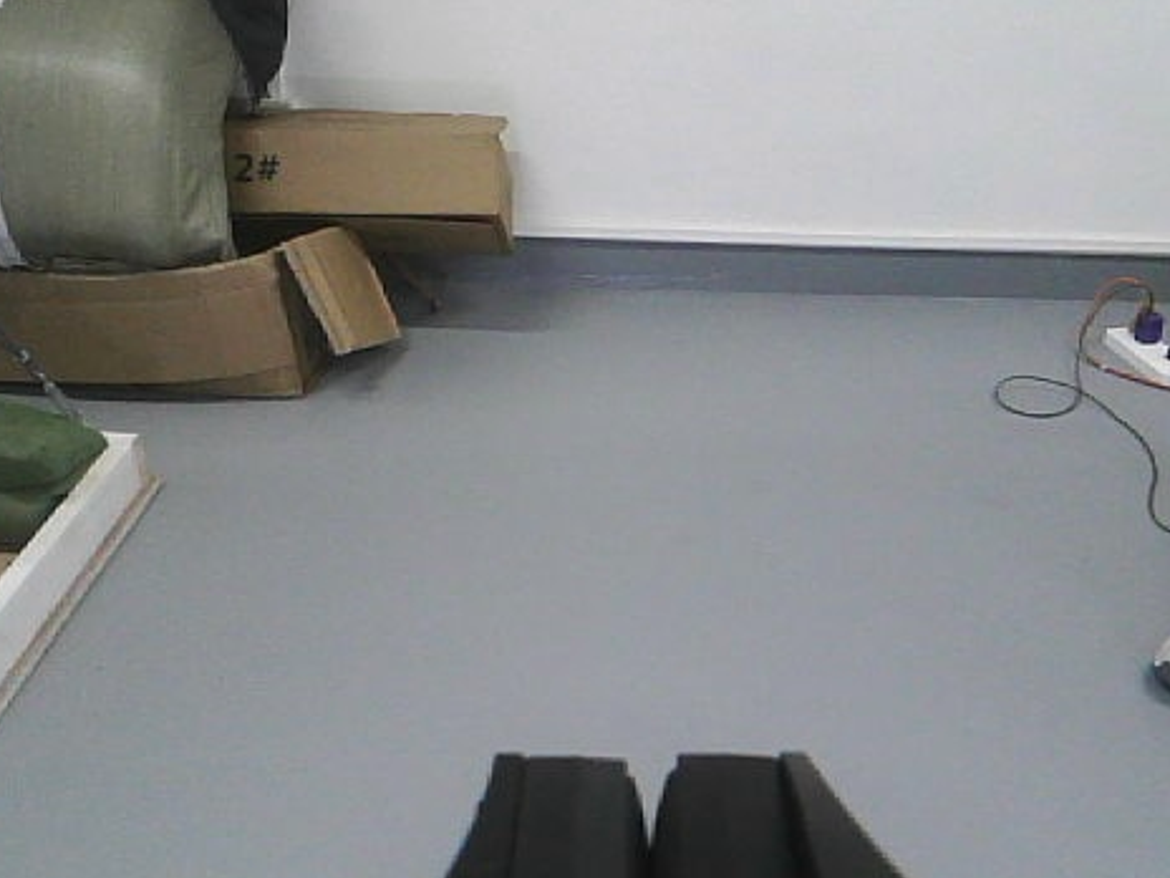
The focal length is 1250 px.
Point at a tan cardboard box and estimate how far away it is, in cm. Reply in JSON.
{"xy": [417, 182], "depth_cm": 225.5}
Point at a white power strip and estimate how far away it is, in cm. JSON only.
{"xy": [1146, 359], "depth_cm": 234.6}
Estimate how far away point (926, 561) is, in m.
1.810
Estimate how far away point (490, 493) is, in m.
1.945
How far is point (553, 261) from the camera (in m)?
2.634
